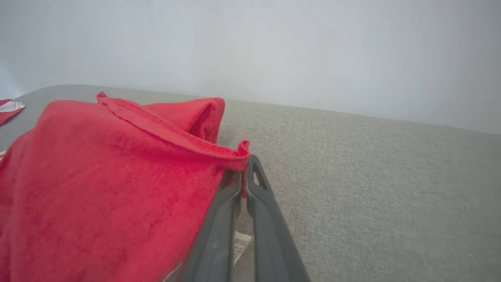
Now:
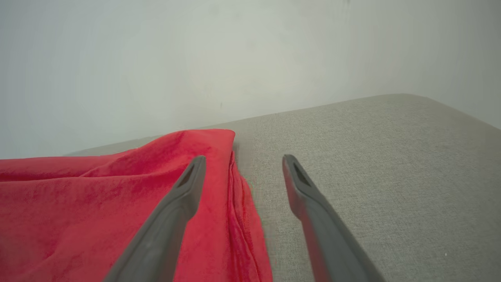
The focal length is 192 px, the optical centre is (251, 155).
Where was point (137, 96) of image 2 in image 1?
[159, 36]
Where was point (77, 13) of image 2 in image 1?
out of view
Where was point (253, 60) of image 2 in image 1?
[324, 22]
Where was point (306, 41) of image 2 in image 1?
[416, 14]
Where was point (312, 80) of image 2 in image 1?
[400, 75]
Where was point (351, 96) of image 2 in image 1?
[444, 114]
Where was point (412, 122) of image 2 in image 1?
out of view
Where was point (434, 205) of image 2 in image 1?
out of view
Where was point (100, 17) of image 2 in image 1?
out of view
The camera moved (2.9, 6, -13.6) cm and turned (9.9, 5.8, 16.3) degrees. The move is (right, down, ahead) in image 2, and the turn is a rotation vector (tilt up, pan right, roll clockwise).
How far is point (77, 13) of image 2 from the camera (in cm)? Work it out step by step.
Same point in image 1: out of view, so can't triangulate
Depth by eye ≈ 50.0 cm
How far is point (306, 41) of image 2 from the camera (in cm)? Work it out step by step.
Same point in image 1: (416, 14)
Lens distortion: too large to triangulate
Depth by eye ≈ 51.6 cm
